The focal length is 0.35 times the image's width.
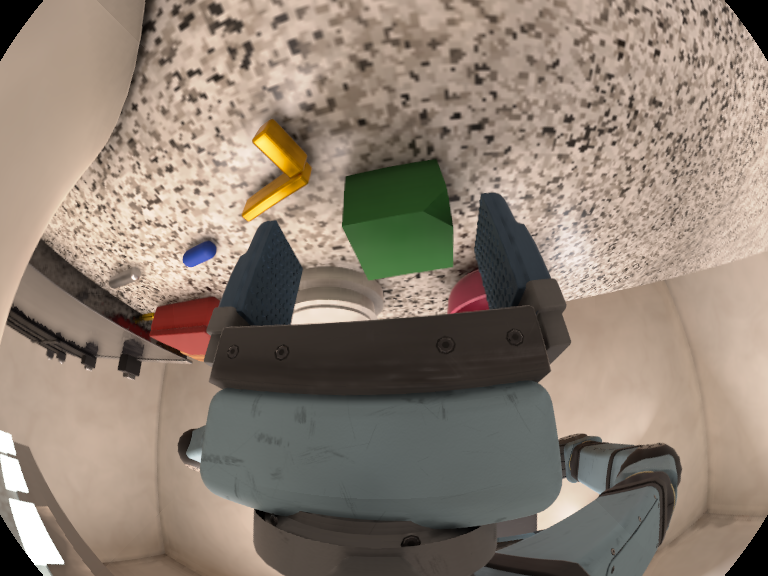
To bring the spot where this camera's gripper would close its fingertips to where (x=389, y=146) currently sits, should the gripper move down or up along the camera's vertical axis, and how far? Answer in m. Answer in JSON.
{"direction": "up", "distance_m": 0.047}

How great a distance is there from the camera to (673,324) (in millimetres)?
1579

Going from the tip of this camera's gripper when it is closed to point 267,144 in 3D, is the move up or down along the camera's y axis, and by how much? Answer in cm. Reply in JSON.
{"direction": "up", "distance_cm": 3.9}

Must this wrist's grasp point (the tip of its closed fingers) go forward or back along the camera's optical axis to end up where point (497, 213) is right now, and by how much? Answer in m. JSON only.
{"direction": "back", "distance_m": 0.031}

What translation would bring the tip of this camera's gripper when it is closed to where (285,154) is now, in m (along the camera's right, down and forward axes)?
(-0.044, -0.036, -0.019)

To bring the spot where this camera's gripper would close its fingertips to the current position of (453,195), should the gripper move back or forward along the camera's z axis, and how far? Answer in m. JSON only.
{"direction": "forward", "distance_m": 0.030}

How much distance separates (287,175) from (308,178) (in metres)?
0.01

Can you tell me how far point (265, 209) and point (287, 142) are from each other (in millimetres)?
42

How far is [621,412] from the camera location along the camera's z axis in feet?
4.67

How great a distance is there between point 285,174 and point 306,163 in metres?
0.01

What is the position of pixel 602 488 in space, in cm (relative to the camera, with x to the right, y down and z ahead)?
(35.0, 32.2, 24.0)

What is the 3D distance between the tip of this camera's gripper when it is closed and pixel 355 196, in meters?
0.02

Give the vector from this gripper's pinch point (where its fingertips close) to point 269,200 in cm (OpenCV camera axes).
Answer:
(-6.0, -2.1, 0.4)

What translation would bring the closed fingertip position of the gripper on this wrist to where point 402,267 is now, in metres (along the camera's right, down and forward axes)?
(0.013, 0.015, 0.026)

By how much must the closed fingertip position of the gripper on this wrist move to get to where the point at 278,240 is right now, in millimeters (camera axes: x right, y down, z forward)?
(-48, 4, -8)

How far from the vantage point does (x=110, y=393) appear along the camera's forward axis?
1548 mm

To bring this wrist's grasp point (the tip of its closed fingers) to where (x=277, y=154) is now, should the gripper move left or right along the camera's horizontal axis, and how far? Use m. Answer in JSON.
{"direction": "left", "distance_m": 0.048}

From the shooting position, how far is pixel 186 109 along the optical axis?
0.288ft

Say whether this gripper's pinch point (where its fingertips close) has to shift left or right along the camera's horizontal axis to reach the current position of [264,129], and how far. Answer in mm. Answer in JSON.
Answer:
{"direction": "left", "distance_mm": 52}

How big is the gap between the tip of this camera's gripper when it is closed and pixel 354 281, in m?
0.10
